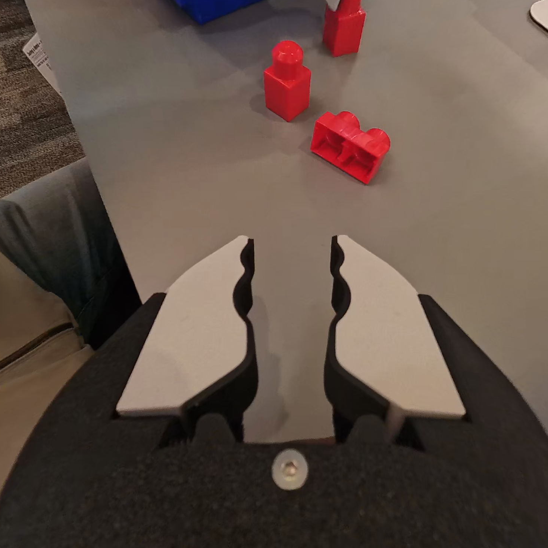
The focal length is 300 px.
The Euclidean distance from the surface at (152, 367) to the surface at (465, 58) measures 44 centimetres.
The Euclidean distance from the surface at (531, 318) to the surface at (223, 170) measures 28 centimetres.
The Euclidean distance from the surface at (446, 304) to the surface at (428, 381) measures 19 centimetres.
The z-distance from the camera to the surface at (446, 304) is 22 centimetres.
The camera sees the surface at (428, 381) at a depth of 7 centimetres.
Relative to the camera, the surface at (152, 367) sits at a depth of 7 centimetres.
